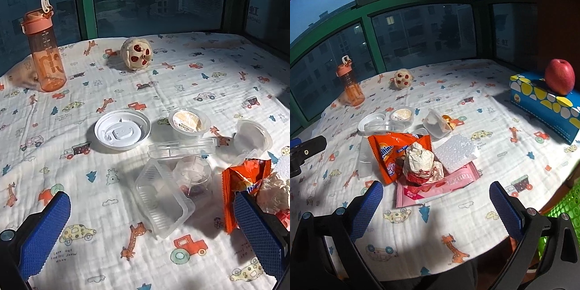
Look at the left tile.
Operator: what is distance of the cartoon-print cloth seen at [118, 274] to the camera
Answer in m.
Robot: The distance between the lens and the cartoon-print cloth seen at [118, 274] is 0.196 meters.
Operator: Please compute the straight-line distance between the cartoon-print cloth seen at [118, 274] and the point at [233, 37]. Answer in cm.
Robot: The distance separating the cartoon-print cloth seen at [118, 274] and the point at [233, 37] is roughly 83.7 centimeters.
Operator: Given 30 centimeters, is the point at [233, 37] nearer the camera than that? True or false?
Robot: False
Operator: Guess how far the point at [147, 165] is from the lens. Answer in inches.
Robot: The distance between the lens and the point at [147, 165] is 10.0 inches.
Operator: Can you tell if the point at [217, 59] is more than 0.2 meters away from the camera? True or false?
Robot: True
